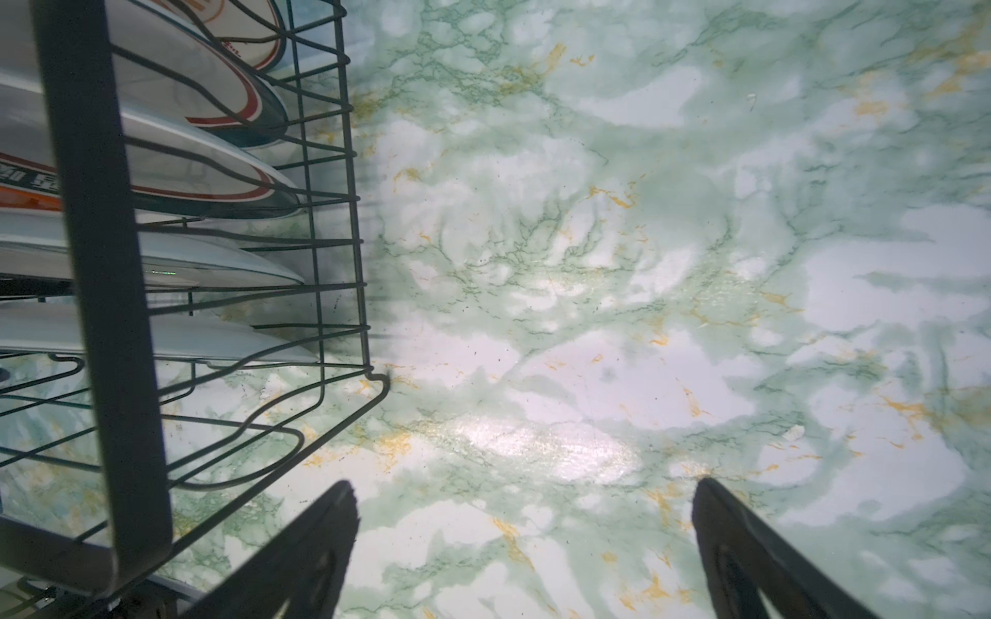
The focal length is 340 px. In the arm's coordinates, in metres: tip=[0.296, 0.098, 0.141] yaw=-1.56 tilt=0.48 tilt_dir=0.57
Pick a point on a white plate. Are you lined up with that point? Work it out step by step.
White plate: at (180, 261)
Going straight down, the gripper lands at: (573, 372)
Error right in the image ~ -0.171 m
Error up in the image ~ 0.064 m
Image right, in the arm's axes = (cos(yaw), sin(yaw)) = (cos(-1.56), sin(-1.56)) = (0.011, -1.000)
Image up, in the arm's axes = (-sin(yaw), cos(yaw)) = (1.000, 0.011)
Move = error right * image right + error up * image up = -0.171 * (0.011, -1.000) + 0.064 * (1.000, 0.011) = (0.062, 0.172) m
Goal = tip + move = (0.296, 0.098) + (0.062, 0.172) = (0.358, 0.270) m
Length of the move = sqrt(0.062**2 + 0.172**2) = 0.183 m
Lined up (within 0.02 m)? 0.183 >= 0.02, so no
